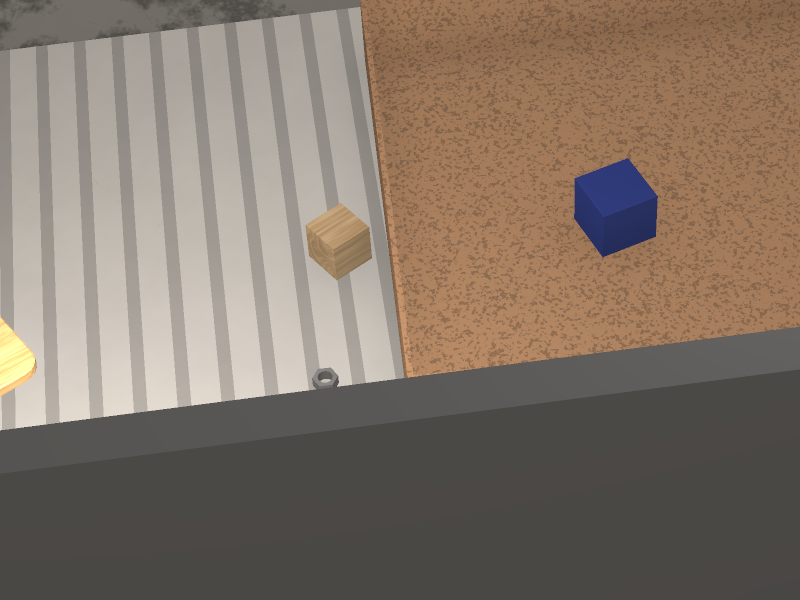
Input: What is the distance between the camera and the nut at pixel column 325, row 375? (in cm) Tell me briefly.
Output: Somewhere near 160 centimeters.
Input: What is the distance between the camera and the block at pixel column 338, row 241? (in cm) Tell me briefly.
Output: 165 centimeters or so.
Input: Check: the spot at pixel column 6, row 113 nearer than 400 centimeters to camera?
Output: Yes.
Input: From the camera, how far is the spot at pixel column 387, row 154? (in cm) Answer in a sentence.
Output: The spot at pixel column 387, row 154 sits about 175 centimeters away.
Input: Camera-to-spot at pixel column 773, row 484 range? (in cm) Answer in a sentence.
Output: That's 88 centimeters.
